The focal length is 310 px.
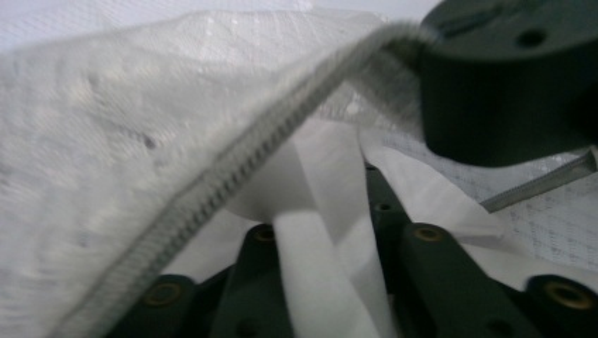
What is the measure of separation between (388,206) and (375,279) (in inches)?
0.85

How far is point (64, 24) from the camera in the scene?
0.22 m

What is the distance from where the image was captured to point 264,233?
75 mm

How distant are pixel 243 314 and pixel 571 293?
6.1cm

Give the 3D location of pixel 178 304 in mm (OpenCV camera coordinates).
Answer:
(-23, 26, 58)

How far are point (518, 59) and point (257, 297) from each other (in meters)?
0.06

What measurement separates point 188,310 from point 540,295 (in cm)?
6.6

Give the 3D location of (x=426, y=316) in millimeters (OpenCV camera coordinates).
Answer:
(22, 25, 53)

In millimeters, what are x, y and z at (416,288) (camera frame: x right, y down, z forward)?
(22, 22, 57)

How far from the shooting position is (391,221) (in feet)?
0.25

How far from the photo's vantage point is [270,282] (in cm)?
6.1

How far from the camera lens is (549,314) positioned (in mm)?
54

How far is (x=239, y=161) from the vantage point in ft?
0.23

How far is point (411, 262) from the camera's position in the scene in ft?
0.21

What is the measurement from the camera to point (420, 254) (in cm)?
6.4

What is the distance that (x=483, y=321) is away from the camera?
0.05 m
